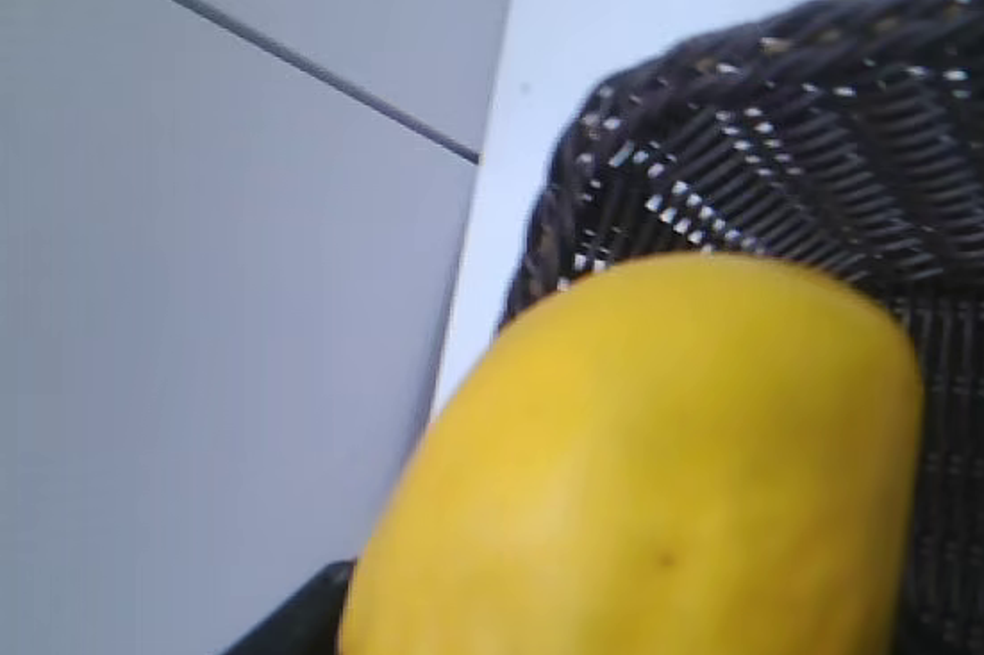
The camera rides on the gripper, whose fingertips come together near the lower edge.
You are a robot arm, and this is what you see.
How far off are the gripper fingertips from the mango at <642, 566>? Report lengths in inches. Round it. About 2 in straight-line.
